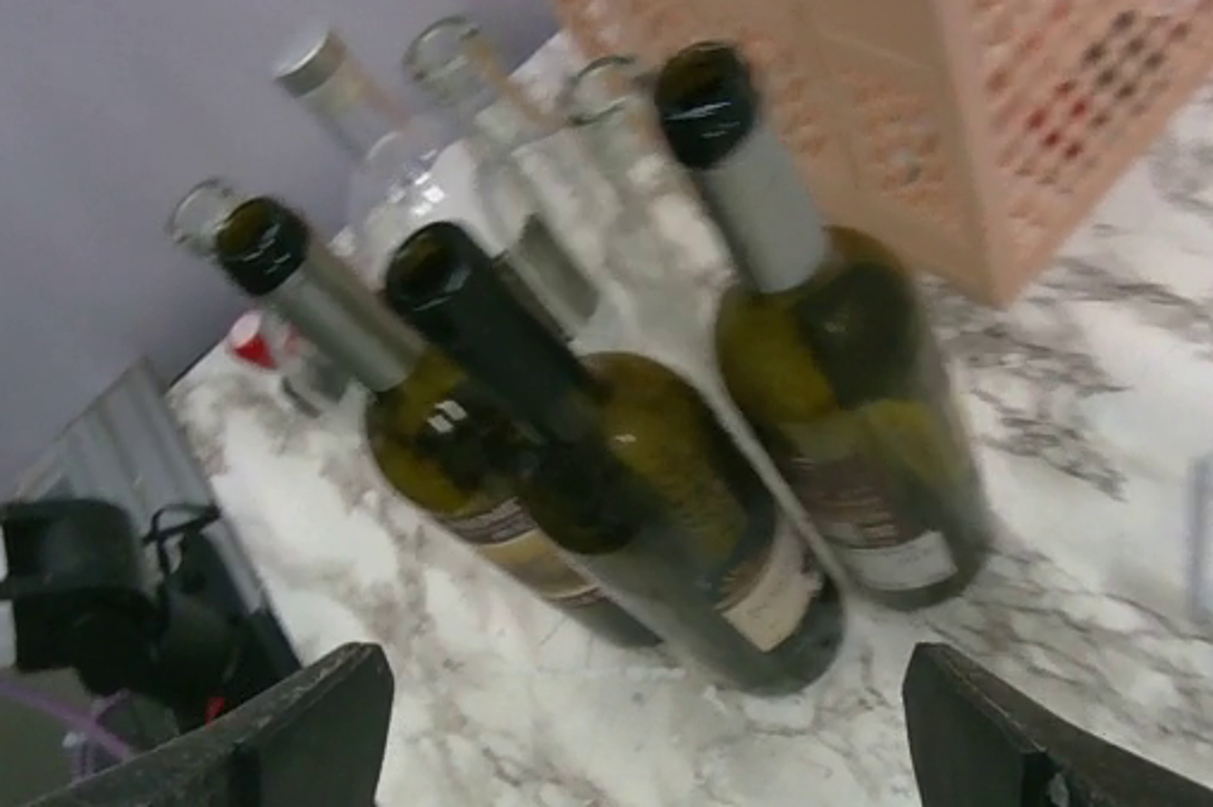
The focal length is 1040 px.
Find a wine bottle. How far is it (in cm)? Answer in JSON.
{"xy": [440, 435], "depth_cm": 36.5}
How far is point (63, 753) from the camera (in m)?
0.657
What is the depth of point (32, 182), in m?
0.669
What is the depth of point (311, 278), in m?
0.303
